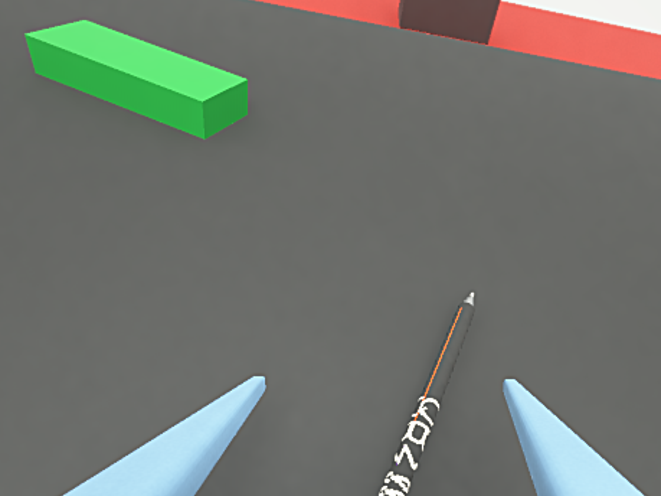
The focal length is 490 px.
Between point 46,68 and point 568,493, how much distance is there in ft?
1.158

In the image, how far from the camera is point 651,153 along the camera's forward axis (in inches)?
13.94

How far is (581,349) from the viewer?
0.201 m

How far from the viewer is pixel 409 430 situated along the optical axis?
162mm

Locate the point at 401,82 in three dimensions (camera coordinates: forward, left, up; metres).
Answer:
(0.394, -0.059, 0.134)

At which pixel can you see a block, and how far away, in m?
[140,77], 0.294 m

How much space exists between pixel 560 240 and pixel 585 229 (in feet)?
0.076

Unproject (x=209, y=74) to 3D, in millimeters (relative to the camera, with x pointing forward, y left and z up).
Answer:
(308, 69, 103)

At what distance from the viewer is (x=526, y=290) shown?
22.6cm

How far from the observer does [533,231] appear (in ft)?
0.858

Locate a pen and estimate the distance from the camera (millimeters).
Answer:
(409, 453), 156 millimeters

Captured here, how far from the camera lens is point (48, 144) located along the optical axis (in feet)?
0.909

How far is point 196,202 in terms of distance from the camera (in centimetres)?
25.3

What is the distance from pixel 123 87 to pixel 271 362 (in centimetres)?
20.1

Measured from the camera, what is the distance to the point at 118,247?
0.741 ft
